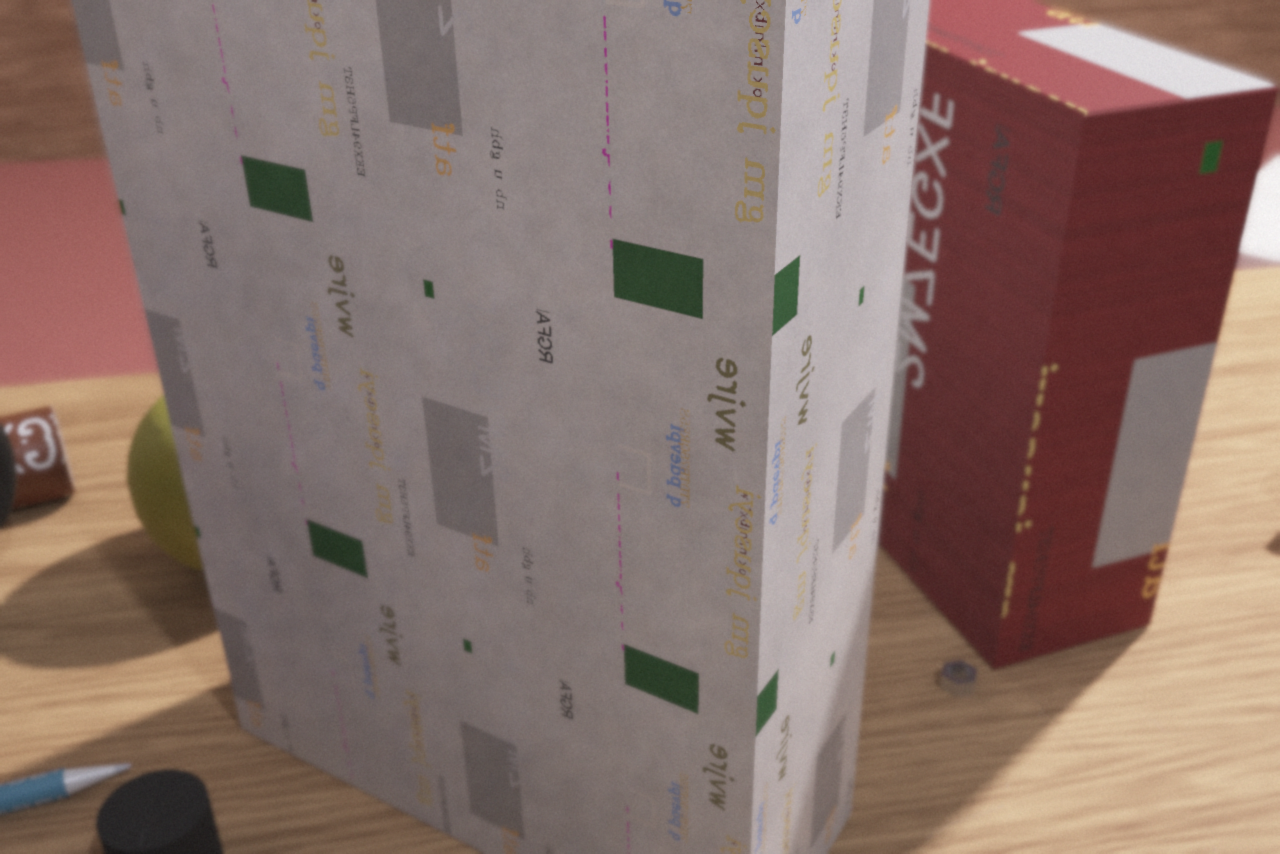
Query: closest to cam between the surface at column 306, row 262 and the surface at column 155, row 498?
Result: Looking at the surface at column 306, row 262 and the surface at column 155, row 498, the camera sits closer to the surface at column 306, row 262.
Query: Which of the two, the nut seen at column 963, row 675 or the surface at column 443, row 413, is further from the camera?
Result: Comparing how far the nut seen at column 963, row 675 and the surface at column 443, row 413 are from the camera, the farther is the nut seen at column 963, row 675.
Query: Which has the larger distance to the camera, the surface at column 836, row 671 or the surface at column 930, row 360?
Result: Comparing how far the surface at column 836, row 671 and the surface at column 930, row 360 are from the camera, the farther is the surface at column 930, row 360.
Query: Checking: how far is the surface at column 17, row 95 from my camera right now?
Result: The range from the camera to the surface at column 17, row 95 is 290.2 cm.
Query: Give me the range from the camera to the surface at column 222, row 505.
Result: The distance between the lens and the surface at column 222, row 505 is 31.4 cm.
